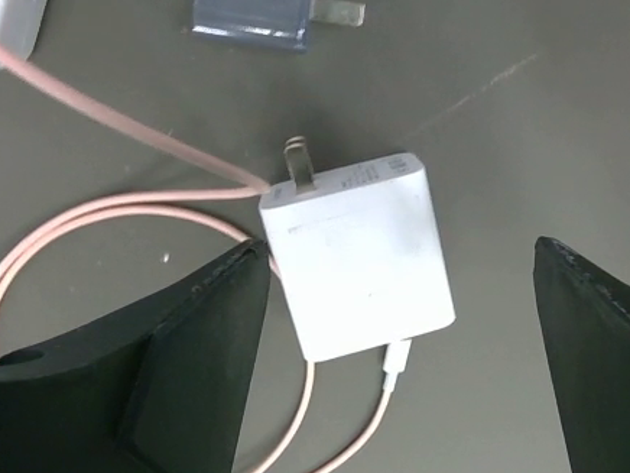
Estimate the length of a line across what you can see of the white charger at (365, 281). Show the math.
Real span: about 6.0 cm
Edge pixels: (337, 170), (382, 345)
Apparent span = sqrt((382 - 337)^2 + (345 - 170)^2) = 181 px
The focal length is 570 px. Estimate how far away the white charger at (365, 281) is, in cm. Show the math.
Distance = focal length * real span / apparent span = 570 * 6.0 / 181 = 18.9 cm
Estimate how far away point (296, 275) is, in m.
0.179
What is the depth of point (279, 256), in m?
0.177
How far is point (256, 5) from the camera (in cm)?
16.0
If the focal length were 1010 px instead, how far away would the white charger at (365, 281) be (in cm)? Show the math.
Distance = focal length * real span / apparent span = 1010 * 6.0 / 181 = 33.5 cm
